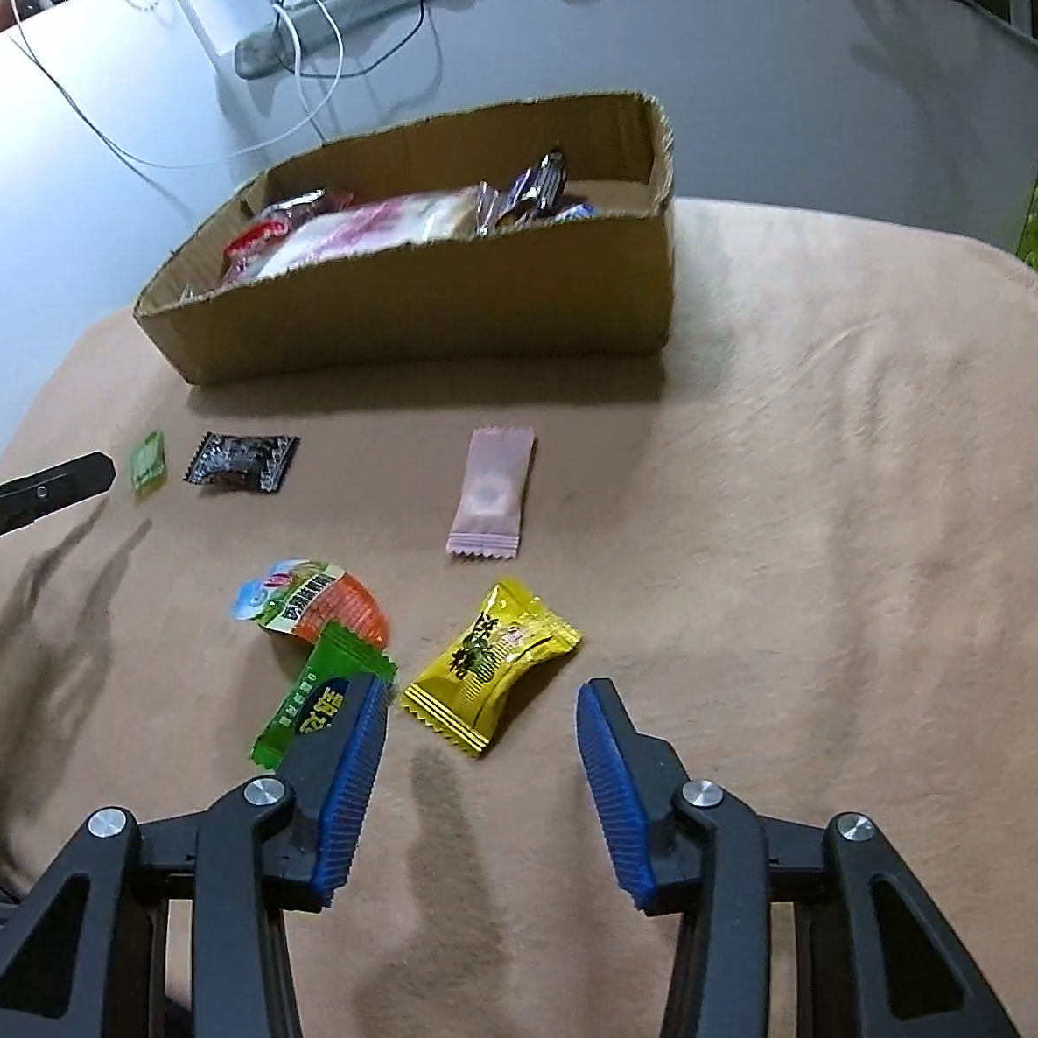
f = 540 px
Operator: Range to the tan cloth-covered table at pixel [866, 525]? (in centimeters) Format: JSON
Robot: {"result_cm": 13.6}
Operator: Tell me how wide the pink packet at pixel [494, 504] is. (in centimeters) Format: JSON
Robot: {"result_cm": 2.1}
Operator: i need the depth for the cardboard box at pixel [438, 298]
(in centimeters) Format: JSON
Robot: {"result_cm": 18.0}
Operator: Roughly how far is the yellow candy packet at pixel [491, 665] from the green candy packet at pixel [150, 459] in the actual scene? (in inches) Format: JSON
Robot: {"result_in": 8.6}
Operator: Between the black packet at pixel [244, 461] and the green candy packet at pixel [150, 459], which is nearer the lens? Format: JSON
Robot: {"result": "black packet"}
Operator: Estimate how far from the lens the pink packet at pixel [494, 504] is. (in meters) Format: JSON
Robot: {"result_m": 0.172}
